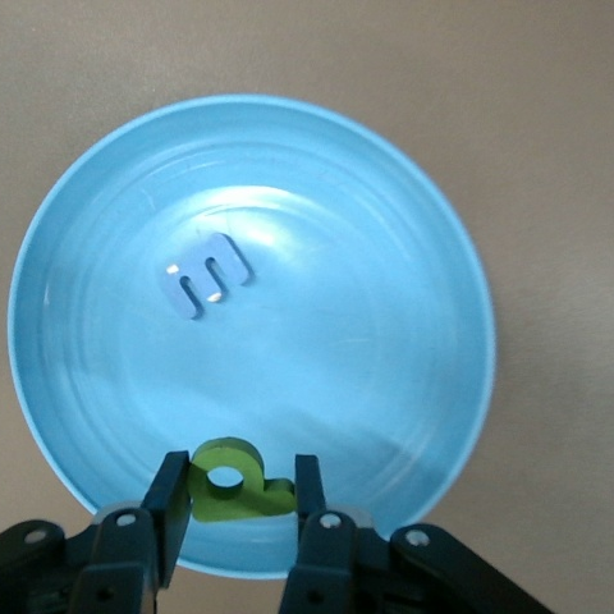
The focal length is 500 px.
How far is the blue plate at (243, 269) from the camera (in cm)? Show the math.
True size: about 19.3 cm
Opposite edges: (12, 288), (492, 330)
Apparent size = sqrt((492 - 12)^2 + (330 - 288)^2) = 482 px
Depth = focal length * true size / apparent size = 500 * 19.3 / 482 = 20.0 cm
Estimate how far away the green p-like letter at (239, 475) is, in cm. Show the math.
True size: about 2.4 cm
Opposite edges: (236, 439), (244, 518)
Apparent size = sqrt((244 - 236)^2 + (518 - 439)^2) = 79 px
Depth = focal length * true size / apparent size = 500 * 2.4 / 79 = 15.2 cm
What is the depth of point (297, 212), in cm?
20.8
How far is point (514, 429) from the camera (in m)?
0.216
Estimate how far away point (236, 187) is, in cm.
20.8
